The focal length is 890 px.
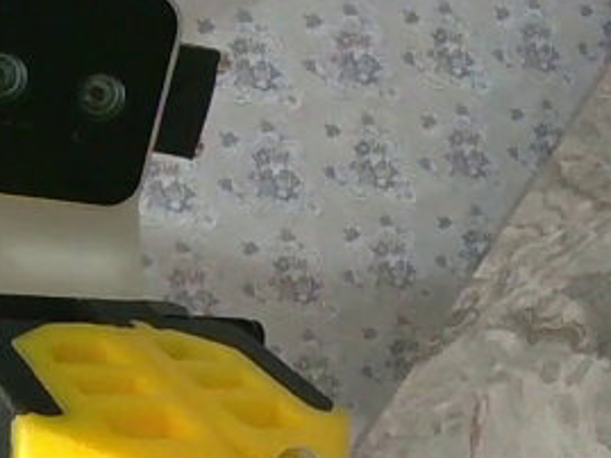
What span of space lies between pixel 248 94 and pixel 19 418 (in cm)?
60.6

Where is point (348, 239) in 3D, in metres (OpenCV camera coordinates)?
(0.036, 0.009, 0.739)

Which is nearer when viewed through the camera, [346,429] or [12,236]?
[346,429]

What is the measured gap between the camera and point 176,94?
0.175 m

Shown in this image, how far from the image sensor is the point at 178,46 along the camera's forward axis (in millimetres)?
170

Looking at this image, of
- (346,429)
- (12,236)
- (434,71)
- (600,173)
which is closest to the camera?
(346,429)

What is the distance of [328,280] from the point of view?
737 mm

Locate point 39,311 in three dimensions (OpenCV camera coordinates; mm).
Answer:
(-47, 15, 159)

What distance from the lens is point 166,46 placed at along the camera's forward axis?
167mm

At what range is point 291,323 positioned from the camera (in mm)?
729

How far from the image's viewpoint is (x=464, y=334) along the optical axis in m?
0.657

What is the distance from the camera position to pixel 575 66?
2.618ft

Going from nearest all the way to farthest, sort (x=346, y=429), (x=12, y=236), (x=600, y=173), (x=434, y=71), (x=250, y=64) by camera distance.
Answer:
(x=346, y=429) → (x=12, y=236) → (x=600, y=173) → (x=250, y=64) → (x=434, y=71)

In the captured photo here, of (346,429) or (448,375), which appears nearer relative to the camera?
(346,429)

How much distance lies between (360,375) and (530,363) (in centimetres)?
20.9

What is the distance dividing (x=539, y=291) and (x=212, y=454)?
1.755ft

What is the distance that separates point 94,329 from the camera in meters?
0.143

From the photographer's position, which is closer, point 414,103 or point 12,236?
point 12,236

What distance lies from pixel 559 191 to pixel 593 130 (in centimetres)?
5.8

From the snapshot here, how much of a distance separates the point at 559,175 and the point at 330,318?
0.218 m

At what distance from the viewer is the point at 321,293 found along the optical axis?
0.736 m

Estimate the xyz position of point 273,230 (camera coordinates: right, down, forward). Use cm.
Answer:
(-2.5, 0.1, 71.7)

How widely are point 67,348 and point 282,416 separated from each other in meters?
0.035
